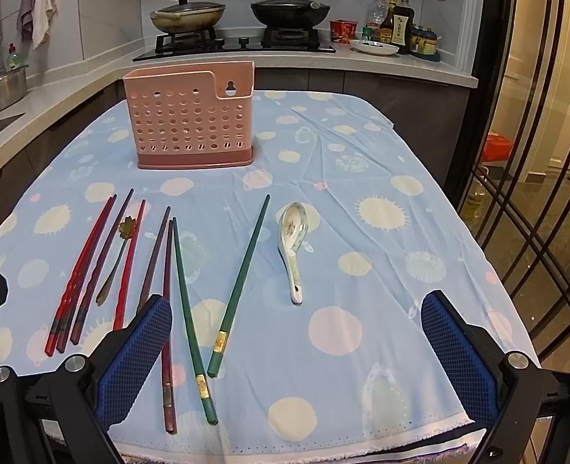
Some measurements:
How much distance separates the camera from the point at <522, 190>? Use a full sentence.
The picture puts the point at <522, 190> at a depth of 0.824 m.
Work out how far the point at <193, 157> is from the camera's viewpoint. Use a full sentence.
Judging by eye, the point at <193, 157> is 0.432 m from the camera.
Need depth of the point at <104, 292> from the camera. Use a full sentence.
The camera sees the point at <104, 292> at a depth of 0.265 m.
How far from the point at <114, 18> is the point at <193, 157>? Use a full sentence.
The straight-line distance between the point at <193, 157> and the point at <114, 18> is 1.102 m.
